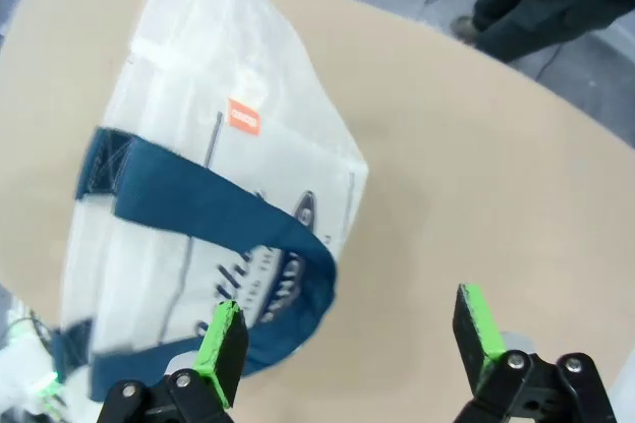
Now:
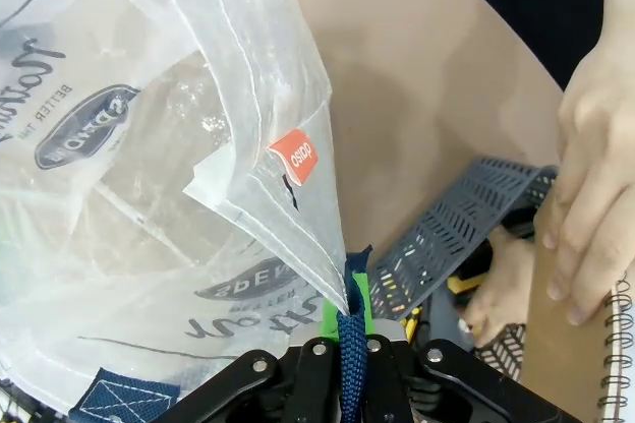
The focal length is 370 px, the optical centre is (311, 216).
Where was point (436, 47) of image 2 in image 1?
[430, 99]
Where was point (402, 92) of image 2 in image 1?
[415, 147]
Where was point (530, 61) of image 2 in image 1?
[514, 78]
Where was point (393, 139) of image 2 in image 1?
[421, 191]
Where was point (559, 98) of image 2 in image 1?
[551, 99]
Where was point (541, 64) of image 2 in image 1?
[525, 76]
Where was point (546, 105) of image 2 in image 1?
[543, 110]
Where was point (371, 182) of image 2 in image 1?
[415, 233]
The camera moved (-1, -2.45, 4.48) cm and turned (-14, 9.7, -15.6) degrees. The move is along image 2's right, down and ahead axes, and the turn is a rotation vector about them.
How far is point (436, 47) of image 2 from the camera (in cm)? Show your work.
Same point in image 1: (430, 99)
Lens distortion: too large to triangulate
Depth by eye ≈ 33.5 cm
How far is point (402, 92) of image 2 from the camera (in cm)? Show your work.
Same point in image 1: (415, 147)
Lens distortion: too large to triangulate
Depth by eye ≈ 35.0 cm
